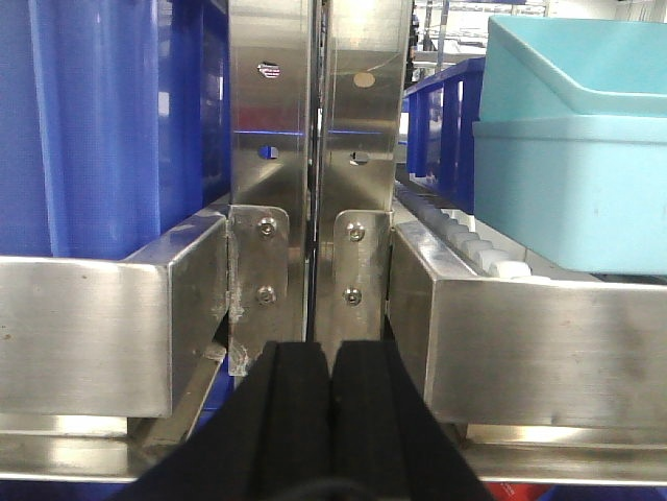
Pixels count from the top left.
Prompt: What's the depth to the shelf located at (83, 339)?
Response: I'd estimate 212 mm.

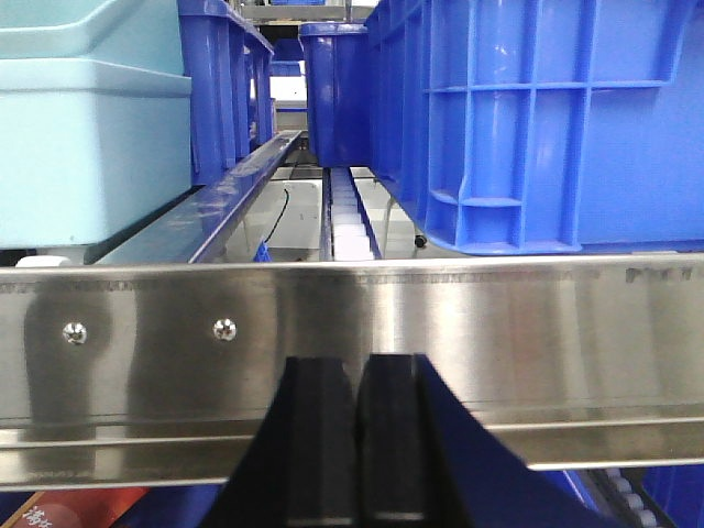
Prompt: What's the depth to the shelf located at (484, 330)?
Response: I'd estimate 218 mm.

